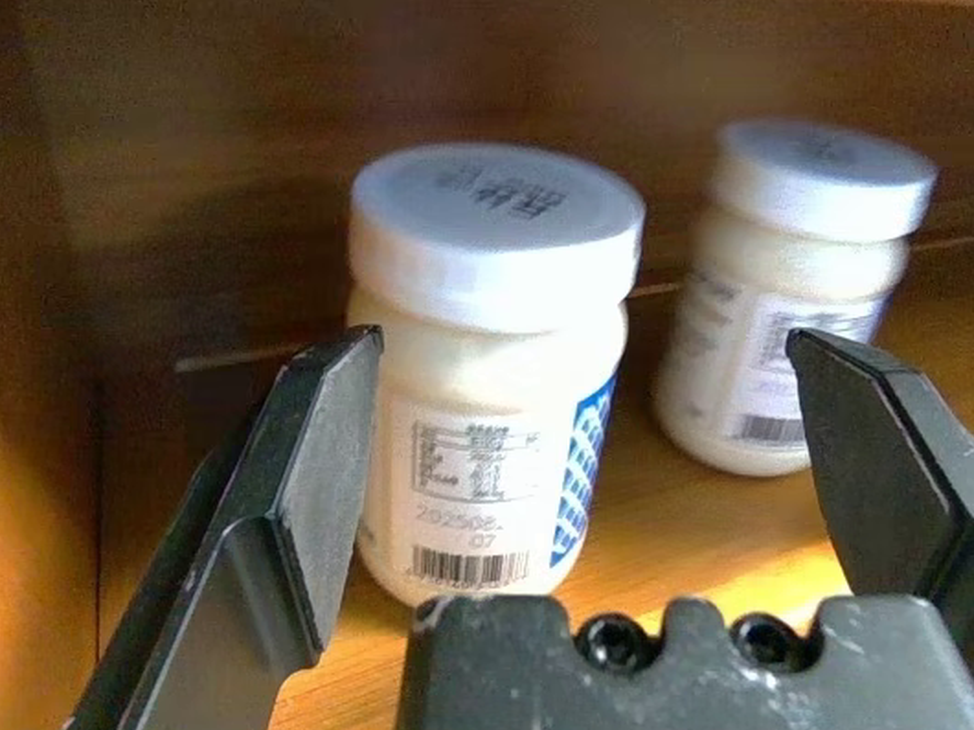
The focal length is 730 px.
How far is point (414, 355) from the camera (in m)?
0.15
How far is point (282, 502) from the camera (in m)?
0.07
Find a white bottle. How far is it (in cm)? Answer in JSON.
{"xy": [800, 247], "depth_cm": 20.4}
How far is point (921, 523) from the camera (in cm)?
7.5
